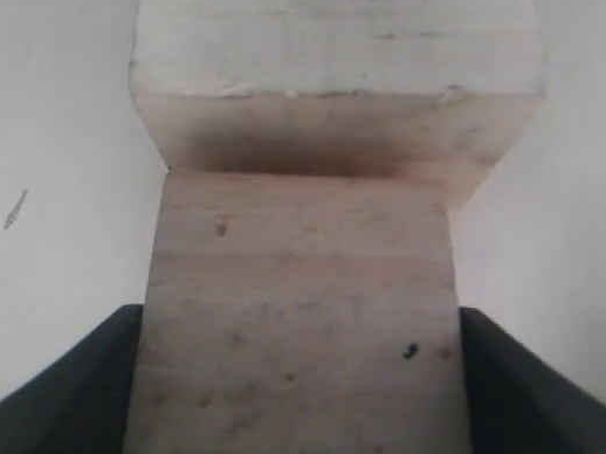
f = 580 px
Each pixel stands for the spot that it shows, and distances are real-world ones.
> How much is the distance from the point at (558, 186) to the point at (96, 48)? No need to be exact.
Roughly 17 centimetres in a straight line.
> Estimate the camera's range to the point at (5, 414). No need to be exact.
Roughly 7 centimetres from the viewpoint.
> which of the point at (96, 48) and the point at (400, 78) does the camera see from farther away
The farther one is the point at (96, 48).
